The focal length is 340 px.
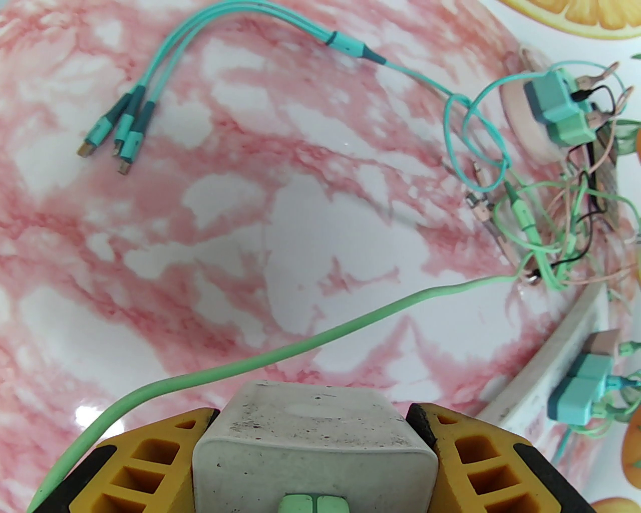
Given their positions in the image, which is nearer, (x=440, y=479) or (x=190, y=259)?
(x=440, y=479)

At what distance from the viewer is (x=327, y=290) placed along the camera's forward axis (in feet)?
0.573

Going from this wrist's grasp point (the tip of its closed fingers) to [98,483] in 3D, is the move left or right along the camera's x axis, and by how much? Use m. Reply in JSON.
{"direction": "left", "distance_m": 0.038}

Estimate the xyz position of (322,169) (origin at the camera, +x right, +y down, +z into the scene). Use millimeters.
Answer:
(6, -48, 179)

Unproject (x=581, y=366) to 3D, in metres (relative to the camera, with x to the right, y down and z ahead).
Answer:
(0.260, 0.104, 0.226)

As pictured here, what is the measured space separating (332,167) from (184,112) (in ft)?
0.281

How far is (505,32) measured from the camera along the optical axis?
0.300 m

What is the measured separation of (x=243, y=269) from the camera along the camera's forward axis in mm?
158

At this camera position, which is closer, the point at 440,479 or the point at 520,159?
the point at 440,479

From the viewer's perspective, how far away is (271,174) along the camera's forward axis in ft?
0.549

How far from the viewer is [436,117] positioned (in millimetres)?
219

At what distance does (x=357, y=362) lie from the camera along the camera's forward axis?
0.586 feet

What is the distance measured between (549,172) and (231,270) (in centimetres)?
34.1

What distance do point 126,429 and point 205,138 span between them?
0.489 feet

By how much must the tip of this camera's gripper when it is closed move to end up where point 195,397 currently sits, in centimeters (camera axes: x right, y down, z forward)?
(-4.9, 2.0, 5.2)

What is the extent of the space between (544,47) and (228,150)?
50.2 cm

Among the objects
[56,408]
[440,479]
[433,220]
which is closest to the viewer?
[440,479]

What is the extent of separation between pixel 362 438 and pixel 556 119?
1.020ft

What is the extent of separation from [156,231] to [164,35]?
0.381ft

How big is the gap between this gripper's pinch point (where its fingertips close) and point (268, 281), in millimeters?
80

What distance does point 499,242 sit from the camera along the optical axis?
9.24 inches

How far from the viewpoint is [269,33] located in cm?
17.2

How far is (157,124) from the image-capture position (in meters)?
0.146

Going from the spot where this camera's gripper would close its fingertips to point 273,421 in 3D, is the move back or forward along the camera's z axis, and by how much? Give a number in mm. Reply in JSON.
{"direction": "back", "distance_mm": 22}

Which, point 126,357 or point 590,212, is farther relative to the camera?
point 590,212

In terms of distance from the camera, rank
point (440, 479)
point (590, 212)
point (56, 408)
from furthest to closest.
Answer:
point (590, 212)
point (56, 408)
point (440, 479)

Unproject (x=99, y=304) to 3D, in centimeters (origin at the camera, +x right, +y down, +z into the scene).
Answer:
(-9.6, 2.1, 13.0)
